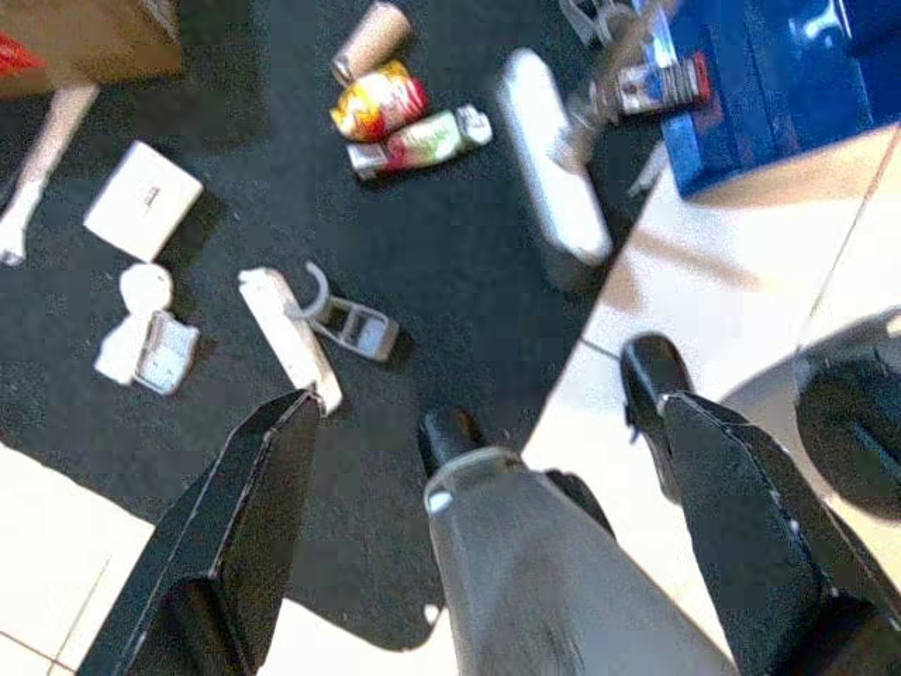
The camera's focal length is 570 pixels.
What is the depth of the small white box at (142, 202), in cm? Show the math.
Real size ≈ 10.2 cm
Endpoints: (114, 244), (171, 162)
Size in the image = sqrt((171 - 114)^2 + (244 - 162)^2) = 100 px
Depth = focal length * real size / size in the image = 570 * 10.2 / 100 = 58.1 cm
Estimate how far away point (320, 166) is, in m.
0.630
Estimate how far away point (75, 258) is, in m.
0.629
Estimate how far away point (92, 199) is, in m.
0.631
